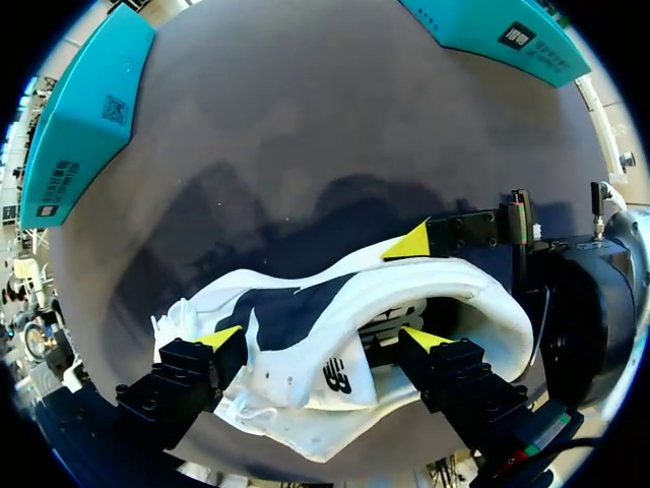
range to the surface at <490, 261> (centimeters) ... 16.7
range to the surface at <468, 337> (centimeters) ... 10.4
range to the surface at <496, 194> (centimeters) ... 15.9
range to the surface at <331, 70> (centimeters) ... 15.3
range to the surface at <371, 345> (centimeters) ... 13.7
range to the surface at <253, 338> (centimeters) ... 10.8
